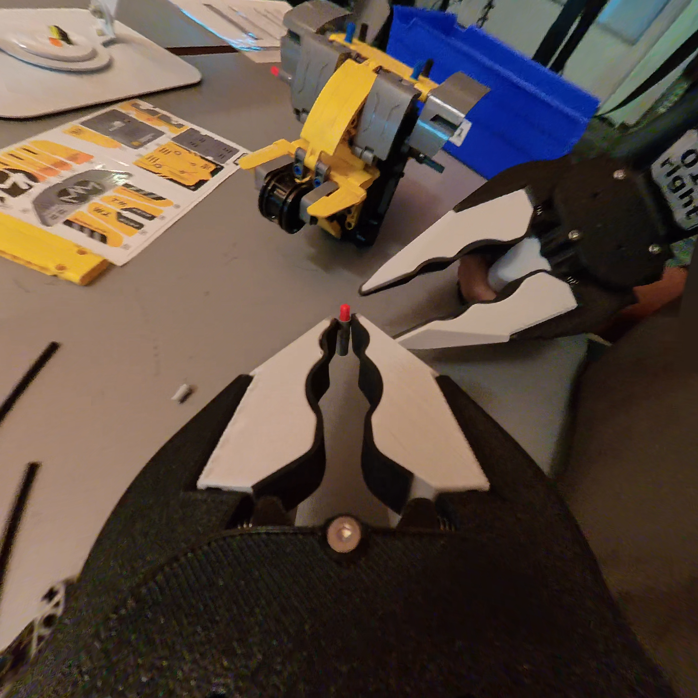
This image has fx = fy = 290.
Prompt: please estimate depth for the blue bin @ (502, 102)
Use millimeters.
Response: ~368 millimetres

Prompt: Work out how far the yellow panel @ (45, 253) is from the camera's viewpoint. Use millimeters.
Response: ~175 millimetres

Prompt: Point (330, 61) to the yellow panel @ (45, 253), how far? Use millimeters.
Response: ~202 millimetres

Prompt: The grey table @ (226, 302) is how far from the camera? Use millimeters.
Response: ~203 millimetres

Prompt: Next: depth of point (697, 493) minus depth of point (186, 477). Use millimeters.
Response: ~70 millimetres

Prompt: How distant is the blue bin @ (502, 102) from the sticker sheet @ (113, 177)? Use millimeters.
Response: ~439 millimetres

